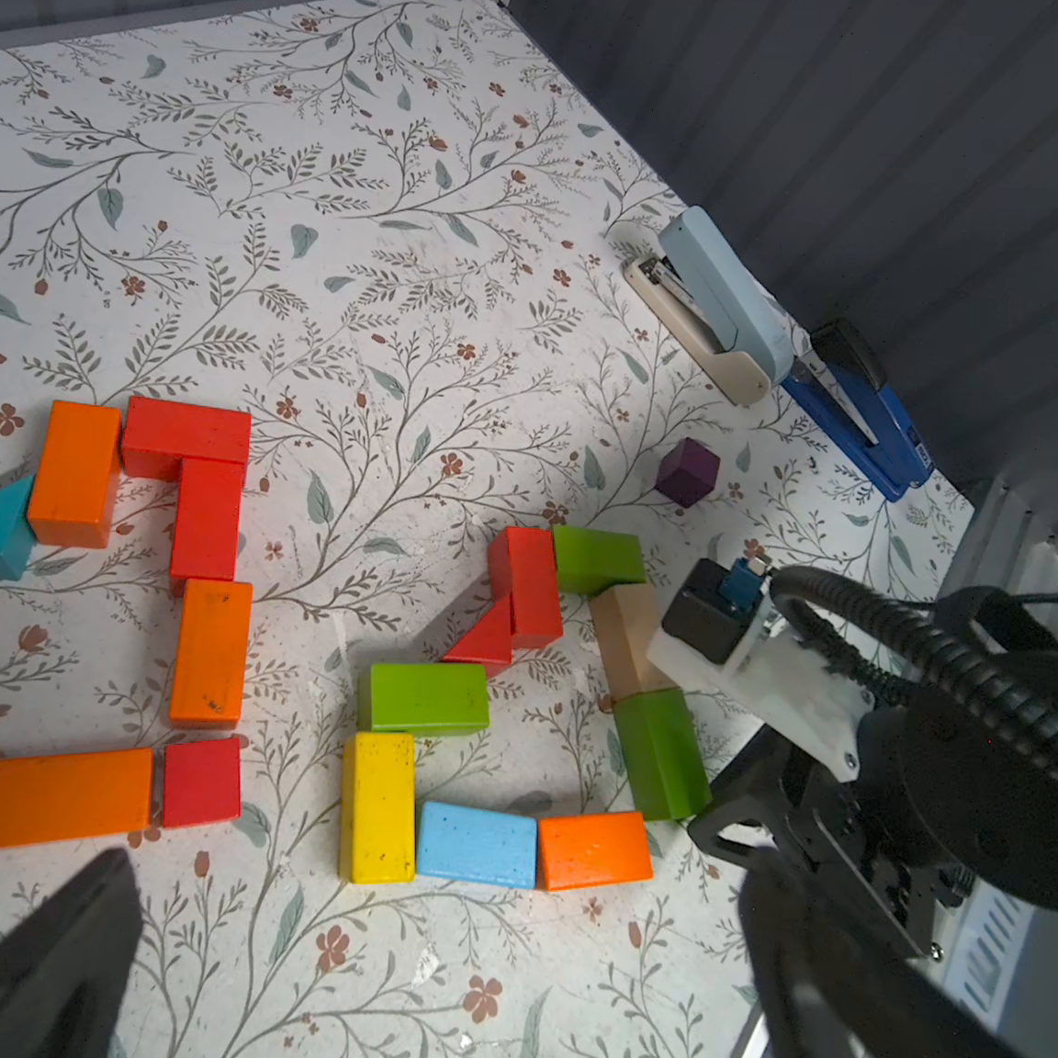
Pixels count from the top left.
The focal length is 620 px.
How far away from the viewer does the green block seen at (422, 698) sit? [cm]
Maybe 29.8 centimetres.
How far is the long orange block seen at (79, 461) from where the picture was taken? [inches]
11.4 inches.
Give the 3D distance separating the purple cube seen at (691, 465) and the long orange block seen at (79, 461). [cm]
Just about 36.7 centimetres.
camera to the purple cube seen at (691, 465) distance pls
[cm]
42.3 centimetres, roughly.
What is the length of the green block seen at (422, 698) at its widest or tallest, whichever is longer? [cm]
My estimate is 6.3 centimetres.
